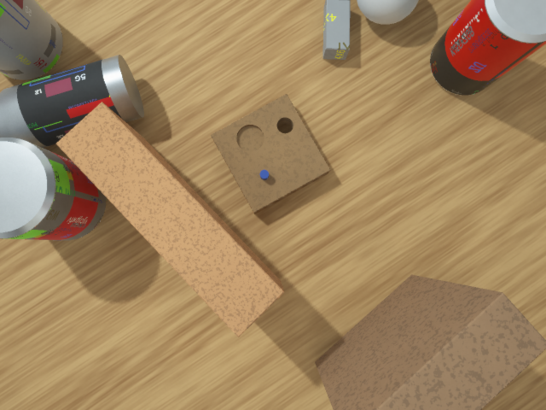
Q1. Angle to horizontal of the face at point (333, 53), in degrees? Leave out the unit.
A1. 89

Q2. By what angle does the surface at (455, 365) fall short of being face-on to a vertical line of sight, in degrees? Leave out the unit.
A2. 0

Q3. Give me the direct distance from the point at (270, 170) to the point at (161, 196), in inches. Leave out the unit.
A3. 4.8

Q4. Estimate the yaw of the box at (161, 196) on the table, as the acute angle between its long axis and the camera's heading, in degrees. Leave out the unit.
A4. 48

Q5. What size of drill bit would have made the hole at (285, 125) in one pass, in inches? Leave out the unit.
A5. 0.6

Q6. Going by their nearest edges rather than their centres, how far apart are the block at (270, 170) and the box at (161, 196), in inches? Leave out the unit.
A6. 1.0

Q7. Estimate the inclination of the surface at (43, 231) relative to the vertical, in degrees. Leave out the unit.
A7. 0

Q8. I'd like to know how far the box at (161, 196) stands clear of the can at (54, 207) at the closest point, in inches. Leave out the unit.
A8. 0.5

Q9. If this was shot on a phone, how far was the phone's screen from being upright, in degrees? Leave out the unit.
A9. 85

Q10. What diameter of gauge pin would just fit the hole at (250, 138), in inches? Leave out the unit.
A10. 1.0

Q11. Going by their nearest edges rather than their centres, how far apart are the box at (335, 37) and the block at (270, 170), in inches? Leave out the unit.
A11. 2.2

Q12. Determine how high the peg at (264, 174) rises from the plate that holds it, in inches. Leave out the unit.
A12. 0.4

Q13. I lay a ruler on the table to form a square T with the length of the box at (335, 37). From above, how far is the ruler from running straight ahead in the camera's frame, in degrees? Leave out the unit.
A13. 88

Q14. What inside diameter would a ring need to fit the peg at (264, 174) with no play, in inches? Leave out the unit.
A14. 0.3

